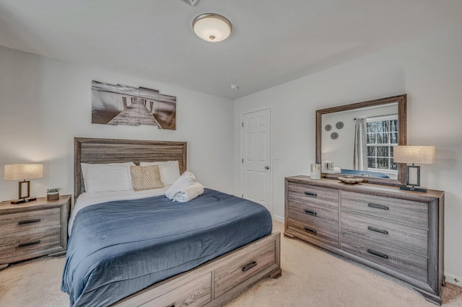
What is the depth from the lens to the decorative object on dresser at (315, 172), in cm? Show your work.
Edge pixels: (315, 163), (315, 179)
Actual size across the line of sight ≈ 23.3 cm
Apparent size = 179 − 163 = 16 px
Focal length ≈ 200 px
Depth = focal length × actual size ÷ apparent size = 200 × 23.3 ÷ 16 = 291.2 cm
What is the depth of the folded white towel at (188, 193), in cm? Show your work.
Edge pixels: (173, 200), (203, 186)
Actual size across the line of sight ≈ 38.8 cm
Apparent size = √((203 − 173)² + (200 − 186)²) = 33 px
Depth = focal length × actual size ÷ apparent size = 200 × 38.8 ÷ 33 = 235.2 cm
